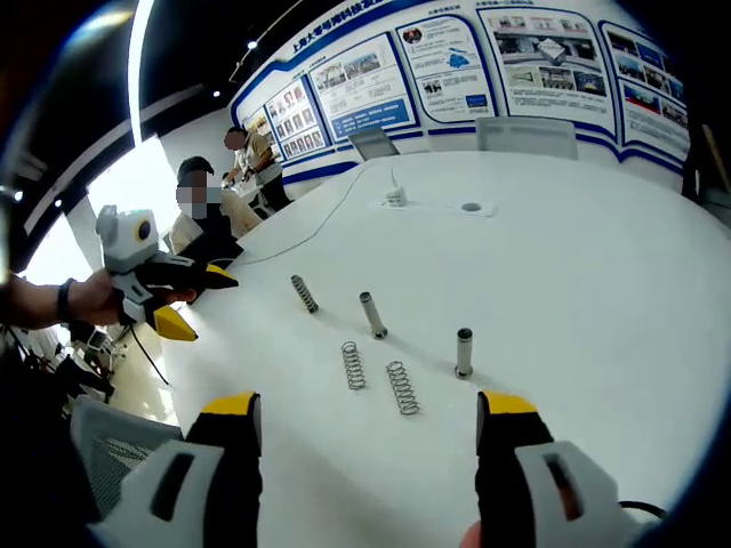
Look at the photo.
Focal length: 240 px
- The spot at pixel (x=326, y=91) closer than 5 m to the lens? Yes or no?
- yes
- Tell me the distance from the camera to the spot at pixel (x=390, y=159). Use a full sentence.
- The camera is separated from the spot at pixel (x=390, y=159) by 1.0 m.
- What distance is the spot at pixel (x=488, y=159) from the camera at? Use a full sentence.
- The spot at pixel (x=488, y=159) has a depth from the camera of 0.7 m.
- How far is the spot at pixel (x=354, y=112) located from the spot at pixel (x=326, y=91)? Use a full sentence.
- Measured point to point, the spot at pixel (x=354, y=112) and the spot at pixel (x=326, y=91) are 0.5 m apart.
